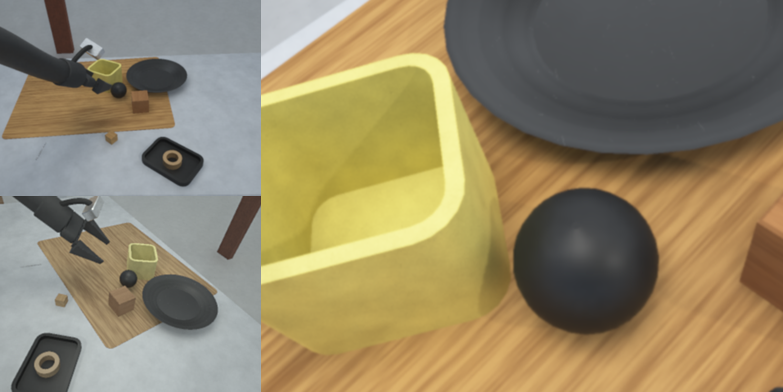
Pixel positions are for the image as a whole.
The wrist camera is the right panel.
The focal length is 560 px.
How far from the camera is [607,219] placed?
19.9 centimetres

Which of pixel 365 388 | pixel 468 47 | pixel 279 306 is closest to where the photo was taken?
pixel 279 306

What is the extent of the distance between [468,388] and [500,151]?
121 millimetres

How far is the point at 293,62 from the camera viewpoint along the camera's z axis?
368 millimetres

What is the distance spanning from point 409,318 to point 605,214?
0.311 ft

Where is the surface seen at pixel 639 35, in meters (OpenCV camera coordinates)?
(0.066, -0.090, 0.313)

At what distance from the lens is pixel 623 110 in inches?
11.11

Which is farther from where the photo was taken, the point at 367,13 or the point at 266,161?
the point at 367,13

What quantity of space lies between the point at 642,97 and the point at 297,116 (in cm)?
16.6

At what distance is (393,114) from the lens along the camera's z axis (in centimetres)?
25.6

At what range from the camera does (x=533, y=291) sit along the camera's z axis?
0.204 m

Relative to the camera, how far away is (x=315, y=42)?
375 mm

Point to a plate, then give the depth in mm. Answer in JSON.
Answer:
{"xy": [631, 60], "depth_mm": 304}

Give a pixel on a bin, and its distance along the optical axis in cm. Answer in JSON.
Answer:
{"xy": [361, 187], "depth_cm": 29.5}

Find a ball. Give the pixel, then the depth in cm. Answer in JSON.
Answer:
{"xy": [585, 260], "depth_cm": 19.3}

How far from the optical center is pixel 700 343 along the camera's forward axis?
0.223 m

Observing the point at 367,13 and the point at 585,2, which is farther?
the point at 367,13

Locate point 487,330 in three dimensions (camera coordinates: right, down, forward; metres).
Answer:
(-0.015, 0.058, 0.244)

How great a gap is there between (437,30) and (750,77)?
0.622 feet

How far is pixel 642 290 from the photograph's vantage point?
201 mm
